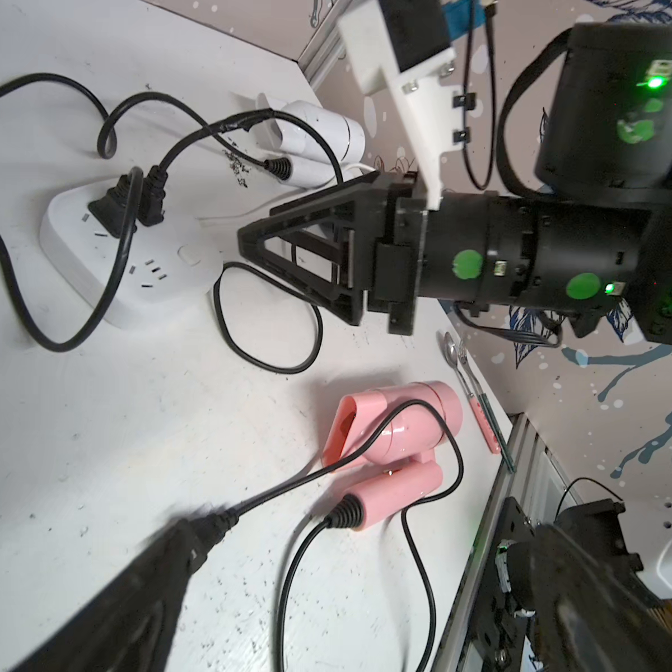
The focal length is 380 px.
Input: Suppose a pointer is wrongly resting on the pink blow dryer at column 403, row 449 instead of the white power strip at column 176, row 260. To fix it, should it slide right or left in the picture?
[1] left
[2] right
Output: [1]
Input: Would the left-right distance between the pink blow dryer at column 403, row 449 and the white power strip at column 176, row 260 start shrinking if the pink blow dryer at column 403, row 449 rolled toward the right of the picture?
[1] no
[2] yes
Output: [1]
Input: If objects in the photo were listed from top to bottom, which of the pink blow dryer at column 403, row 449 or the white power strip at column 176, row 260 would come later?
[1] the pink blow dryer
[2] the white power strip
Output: [1]
